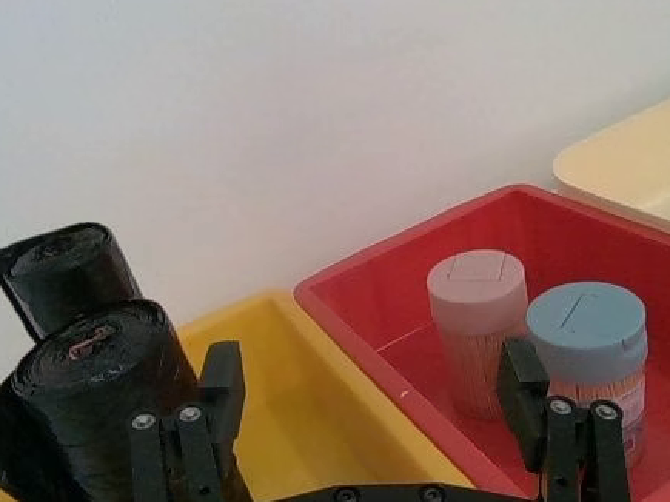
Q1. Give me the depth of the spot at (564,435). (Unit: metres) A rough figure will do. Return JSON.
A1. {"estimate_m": 0.14}

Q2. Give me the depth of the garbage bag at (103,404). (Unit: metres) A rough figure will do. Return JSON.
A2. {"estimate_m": 0.16}

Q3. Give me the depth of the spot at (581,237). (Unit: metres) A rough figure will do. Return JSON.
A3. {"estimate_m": 0.36}

